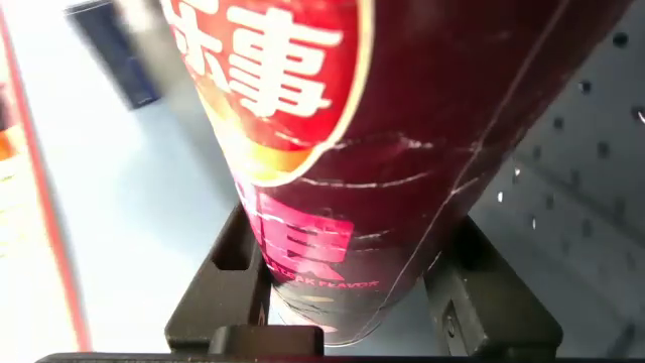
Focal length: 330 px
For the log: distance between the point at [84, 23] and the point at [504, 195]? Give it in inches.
Roughly 13.8 in
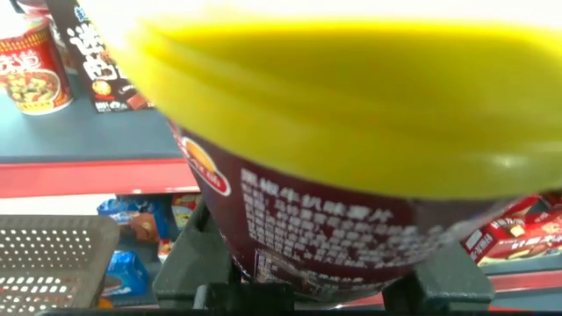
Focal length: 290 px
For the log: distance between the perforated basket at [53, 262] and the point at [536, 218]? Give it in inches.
Roughly 35.9 in
